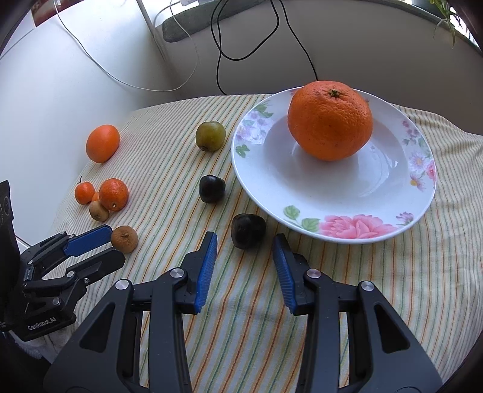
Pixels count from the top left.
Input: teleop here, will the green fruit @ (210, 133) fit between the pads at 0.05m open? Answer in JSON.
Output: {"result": true}
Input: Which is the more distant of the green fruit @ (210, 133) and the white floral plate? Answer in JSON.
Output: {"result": "green fruit"}
